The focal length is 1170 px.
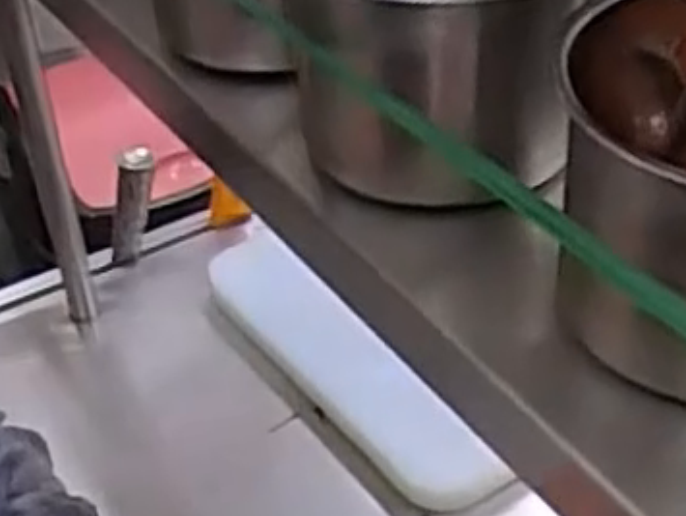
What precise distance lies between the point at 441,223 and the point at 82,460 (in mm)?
541

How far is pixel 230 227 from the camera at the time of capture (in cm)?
112.1

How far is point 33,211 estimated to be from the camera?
1745 mm

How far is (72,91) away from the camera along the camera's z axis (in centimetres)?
162.5

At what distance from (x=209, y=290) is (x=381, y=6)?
680mm

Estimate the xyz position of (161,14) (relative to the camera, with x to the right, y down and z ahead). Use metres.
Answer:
(-0.082, -0.110, 0.548)

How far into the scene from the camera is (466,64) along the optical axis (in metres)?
0.395

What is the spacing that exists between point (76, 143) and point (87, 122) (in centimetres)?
3.3

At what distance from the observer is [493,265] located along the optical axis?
419 mm

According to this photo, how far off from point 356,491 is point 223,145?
425 millimetres

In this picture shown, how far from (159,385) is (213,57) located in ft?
1.624

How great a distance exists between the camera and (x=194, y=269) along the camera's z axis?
3.512ft

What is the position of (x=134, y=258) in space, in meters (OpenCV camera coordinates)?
(-0.193, 0.001, 1.099)

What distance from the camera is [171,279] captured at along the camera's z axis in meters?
1.068

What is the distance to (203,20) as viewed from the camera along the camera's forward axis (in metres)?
0.513

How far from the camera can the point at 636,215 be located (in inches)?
12.93

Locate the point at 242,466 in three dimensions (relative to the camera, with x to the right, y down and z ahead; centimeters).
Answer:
(-7.7, 16.0, 89.0)

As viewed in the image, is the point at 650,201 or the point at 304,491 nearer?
the point at 650,201

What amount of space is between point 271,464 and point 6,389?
0.243 m
